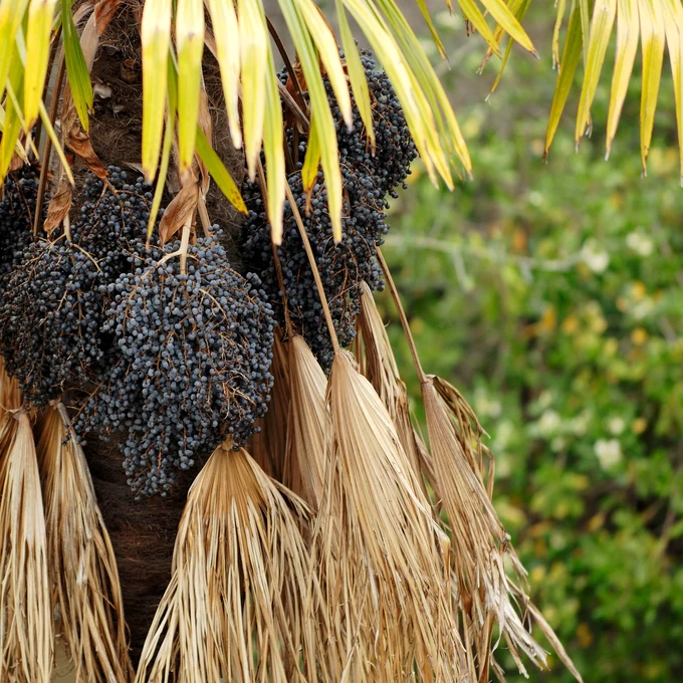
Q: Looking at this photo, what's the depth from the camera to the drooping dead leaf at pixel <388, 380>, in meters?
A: 1.675
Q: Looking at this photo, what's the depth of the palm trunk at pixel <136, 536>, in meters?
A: 1.605
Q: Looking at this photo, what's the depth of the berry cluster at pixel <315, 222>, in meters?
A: 1.496
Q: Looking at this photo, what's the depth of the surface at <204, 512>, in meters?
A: 1.492
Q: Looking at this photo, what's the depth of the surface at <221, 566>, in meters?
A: 1.478
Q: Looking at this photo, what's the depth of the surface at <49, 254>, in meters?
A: 1.458
